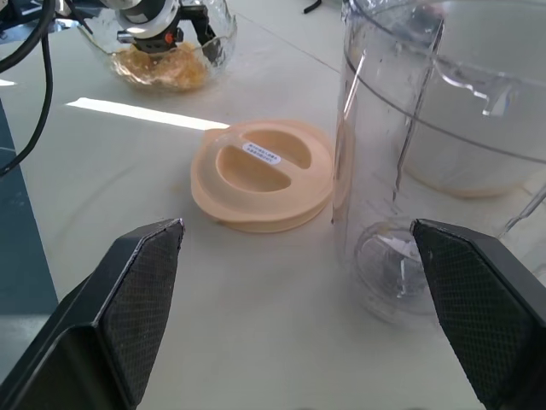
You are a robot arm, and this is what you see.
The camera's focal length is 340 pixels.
Query: distance from camera to the surface at <318, 165>? No need to be exact. Tell me briefly.
Result: Around 290 mm.
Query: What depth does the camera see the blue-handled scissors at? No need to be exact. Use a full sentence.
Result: I don't see the blue-handled scissors anywhere in the frame.
Query: Where in the image can you see the pale yellow lid?
Result: <263, 173>
